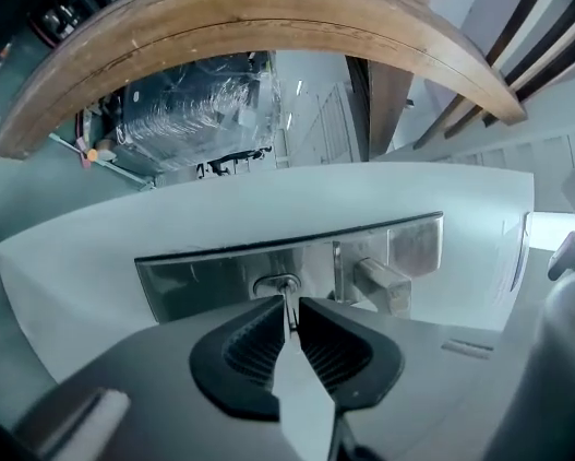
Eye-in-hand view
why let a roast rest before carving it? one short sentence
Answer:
Resting helps the meat hold on to its juices when it's cut.
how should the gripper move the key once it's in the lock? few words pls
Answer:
Turn gently, keeping it straight
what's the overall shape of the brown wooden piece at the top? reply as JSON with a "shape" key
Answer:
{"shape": "curved arch"}
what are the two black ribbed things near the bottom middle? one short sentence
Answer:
They are the gripper's fingers.
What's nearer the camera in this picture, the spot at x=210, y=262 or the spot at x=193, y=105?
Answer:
The spot at x=210, y=262 is closest.
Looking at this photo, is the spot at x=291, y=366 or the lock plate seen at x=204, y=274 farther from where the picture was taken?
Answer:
Farther: the spot at x=291, y=366
